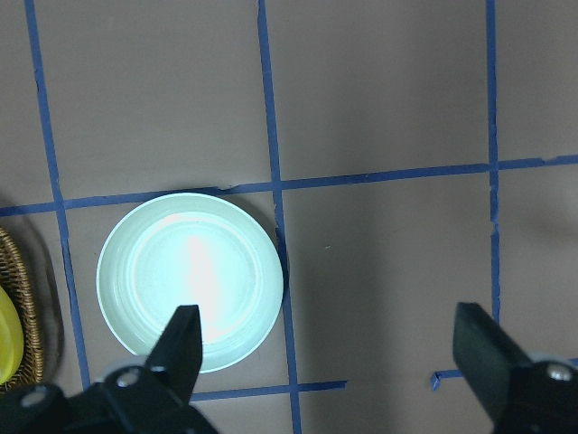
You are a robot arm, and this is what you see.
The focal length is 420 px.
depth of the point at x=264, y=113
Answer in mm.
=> approx. 453mm
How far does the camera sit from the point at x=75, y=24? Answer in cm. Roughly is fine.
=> approx. 44cm
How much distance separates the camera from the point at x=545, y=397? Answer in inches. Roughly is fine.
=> approx. 4in
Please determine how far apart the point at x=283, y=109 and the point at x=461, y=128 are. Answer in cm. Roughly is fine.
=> approx. 19cm
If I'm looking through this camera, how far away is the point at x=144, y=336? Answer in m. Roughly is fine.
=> approx. 0.47m
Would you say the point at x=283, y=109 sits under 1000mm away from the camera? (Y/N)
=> Y
